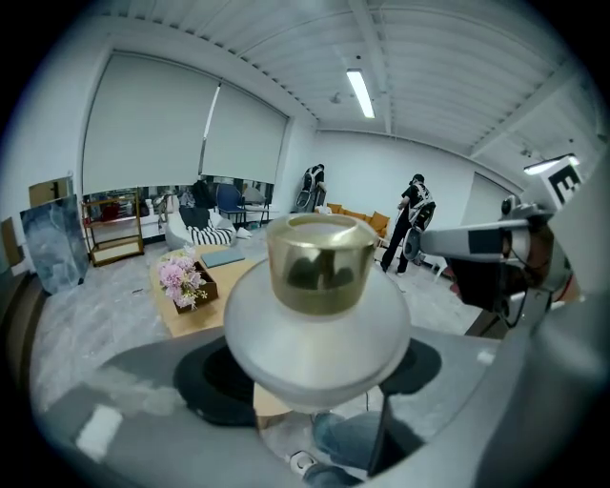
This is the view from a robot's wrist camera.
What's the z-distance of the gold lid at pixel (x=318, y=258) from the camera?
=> 67 mm
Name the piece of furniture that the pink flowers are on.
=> A light wooden table
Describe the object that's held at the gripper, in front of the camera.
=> A whitish, rounded object with a gold top
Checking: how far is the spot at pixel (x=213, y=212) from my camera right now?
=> 2007 mm
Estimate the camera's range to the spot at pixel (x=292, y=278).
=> 69 mm
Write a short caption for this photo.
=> A fisheye view from a gripper shows a gold-topped object up close in a bright room, with two people wearing backpack-like gear in the background.
